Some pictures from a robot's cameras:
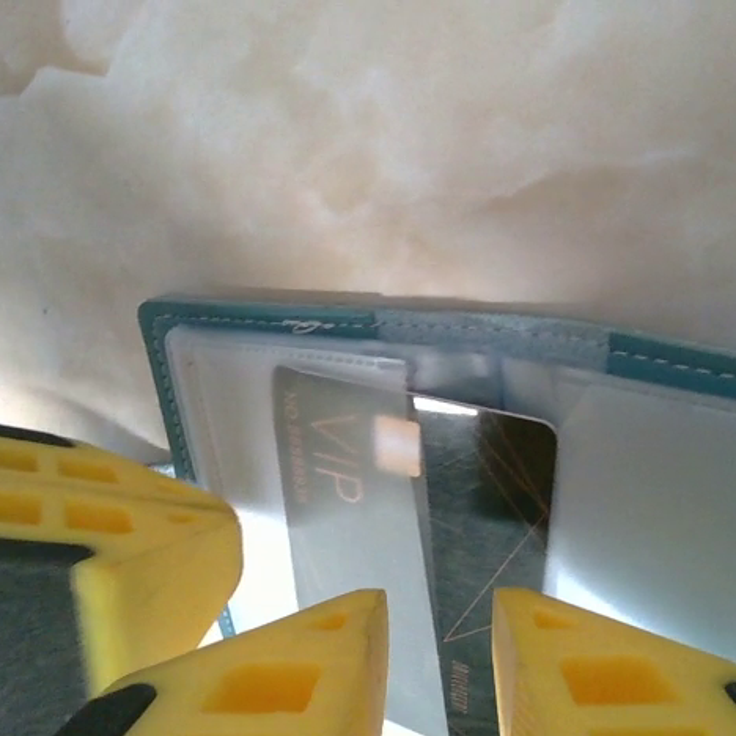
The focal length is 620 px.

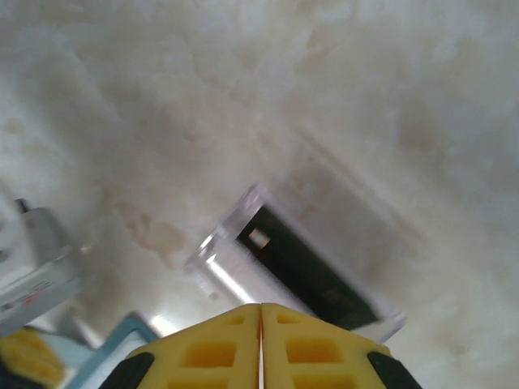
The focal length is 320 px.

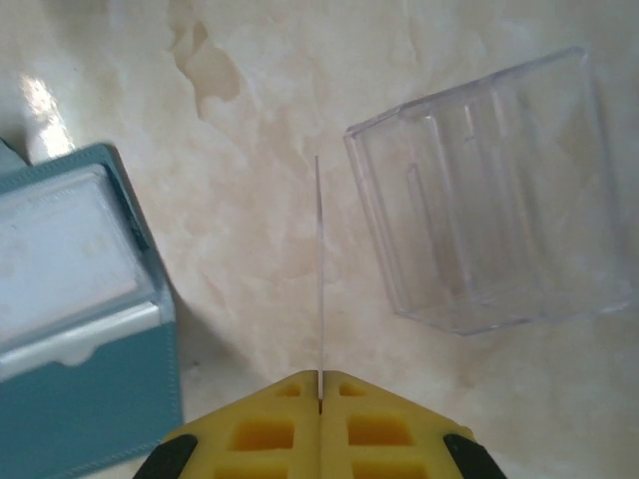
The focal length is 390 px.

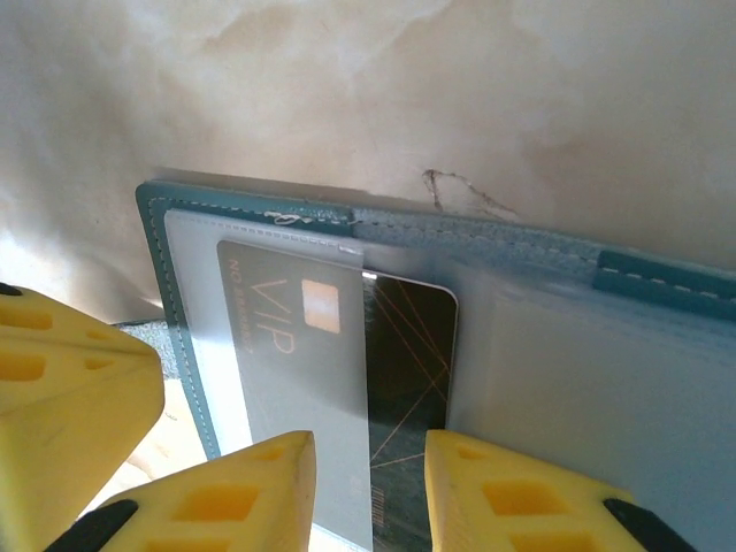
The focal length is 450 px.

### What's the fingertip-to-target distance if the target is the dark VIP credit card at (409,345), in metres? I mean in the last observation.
0.024 metres

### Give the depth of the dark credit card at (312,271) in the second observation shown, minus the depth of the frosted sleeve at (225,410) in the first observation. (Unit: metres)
0.044 metres

